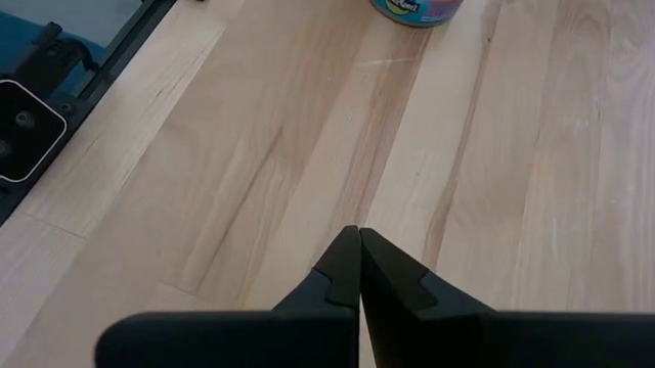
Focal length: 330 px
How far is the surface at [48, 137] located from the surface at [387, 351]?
20.8 cm
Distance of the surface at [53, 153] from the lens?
About 18.8 cm from the camera.
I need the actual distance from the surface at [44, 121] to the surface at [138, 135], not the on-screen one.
Straight line: 4.5 cm.
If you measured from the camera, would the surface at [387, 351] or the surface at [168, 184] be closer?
The surface at [387, 351] is nearer.
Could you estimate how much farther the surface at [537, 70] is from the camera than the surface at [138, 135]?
About 5.3 cm further away.
